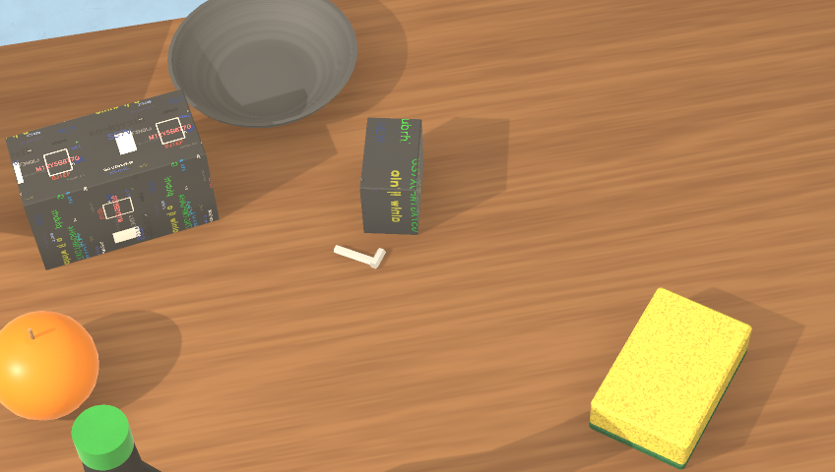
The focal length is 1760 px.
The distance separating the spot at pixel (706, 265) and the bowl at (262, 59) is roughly 0.4 meters.
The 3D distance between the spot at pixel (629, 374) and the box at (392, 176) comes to 0.2 meters.
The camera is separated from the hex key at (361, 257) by 1.3 meters.
